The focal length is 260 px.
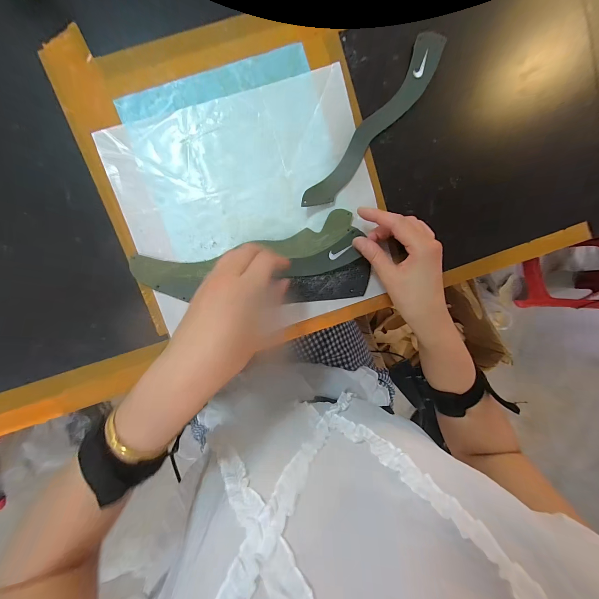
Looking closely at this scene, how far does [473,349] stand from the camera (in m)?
0.794

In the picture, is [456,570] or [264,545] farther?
[264,545]

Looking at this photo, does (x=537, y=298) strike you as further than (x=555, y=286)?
No

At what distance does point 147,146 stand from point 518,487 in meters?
0.531

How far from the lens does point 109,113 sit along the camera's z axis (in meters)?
0.280

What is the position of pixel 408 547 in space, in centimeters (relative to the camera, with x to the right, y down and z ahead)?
(6.8, 15.3, 16.2)

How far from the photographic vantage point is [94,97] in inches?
10.73

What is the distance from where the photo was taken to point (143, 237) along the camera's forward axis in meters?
0.287

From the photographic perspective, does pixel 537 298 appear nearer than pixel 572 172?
No

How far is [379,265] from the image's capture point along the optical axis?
27.1 centimetres

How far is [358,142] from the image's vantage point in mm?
297

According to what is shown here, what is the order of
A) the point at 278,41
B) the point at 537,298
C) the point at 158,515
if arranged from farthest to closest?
the point at 537,298 → the point at 158,515 → the point at 278,41

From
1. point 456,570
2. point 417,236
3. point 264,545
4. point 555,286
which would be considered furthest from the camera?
point 555,286

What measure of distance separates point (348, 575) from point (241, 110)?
0.404 meters

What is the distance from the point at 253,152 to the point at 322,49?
13.5 cm

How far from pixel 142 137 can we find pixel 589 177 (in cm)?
59.6

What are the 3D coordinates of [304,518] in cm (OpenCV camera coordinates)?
(0.3, 15.8, 18.9)

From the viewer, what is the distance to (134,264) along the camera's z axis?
0.939 ft

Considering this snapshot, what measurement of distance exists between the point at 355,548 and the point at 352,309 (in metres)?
0.213

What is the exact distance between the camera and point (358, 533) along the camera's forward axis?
175 millimetres

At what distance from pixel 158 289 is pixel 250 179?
0.527 ft

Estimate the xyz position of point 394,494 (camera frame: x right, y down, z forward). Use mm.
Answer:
(69, 141, 189)

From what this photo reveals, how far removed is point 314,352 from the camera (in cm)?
45.8
